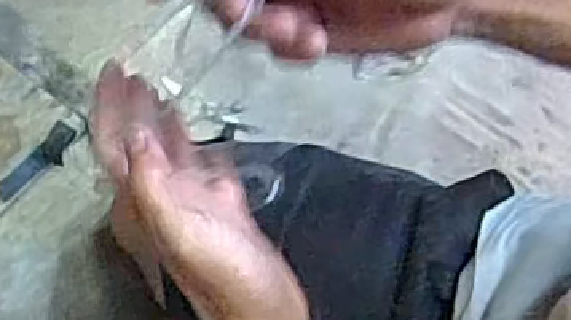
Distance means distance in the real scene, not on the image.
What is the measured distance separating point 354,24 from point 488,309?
0.664ft

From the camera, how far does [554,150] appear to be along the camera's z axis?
95.8cm

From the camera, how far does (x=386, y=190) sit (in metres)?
0.618

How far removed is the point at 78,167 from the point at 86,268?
0.352 feet

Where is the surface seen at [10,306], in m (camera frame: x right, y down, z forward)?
(-0.259, 0.139, 0.815)

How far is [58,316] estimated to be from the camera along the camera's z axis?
822 mm

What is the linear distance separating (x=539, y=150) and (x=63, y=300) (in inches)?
19.87

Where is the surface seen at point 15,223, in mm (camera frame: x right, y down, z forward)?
(-267, 64, 857)

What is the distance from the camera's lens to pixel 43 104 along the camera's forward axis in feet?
3.021

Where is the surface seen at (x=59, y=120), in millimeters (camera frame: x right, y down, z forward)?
(-235, -42, 909)

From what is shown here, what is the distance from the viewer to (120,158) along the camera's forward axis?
43.0cm

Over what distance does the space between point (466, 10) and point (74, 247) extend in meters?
0.551

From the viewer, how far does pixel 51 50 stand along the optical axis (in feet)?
3.115

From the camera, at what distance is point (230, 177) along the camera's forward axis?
49.0 centimetres

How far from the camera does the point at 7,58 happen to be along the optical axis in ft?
3.101

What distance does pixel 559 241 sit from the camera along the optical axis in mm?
544
